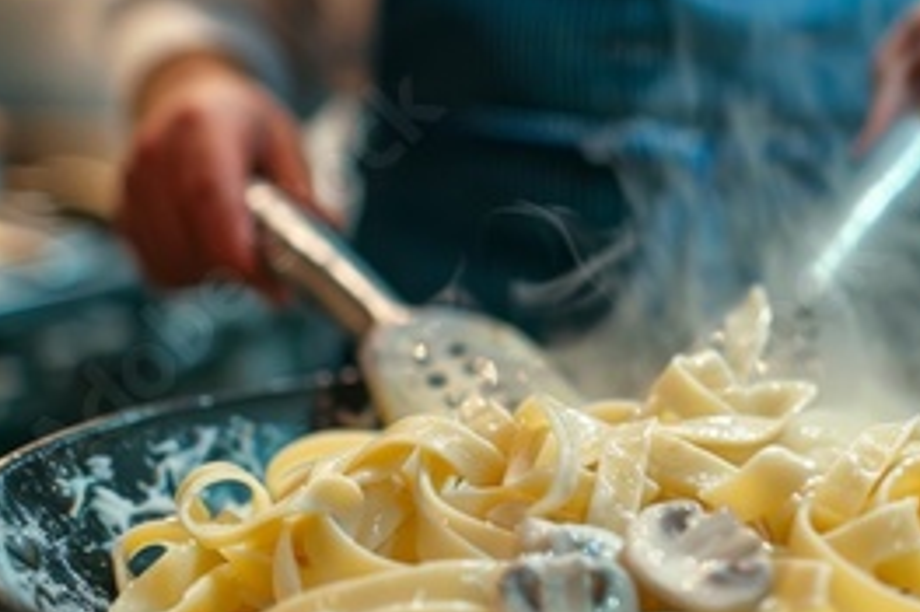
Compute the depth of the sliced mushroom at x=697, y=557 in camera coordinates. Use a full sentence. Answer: Measured from the camera, the sliced mushroom at x=697, y=557 is 48.1 centimetres away.
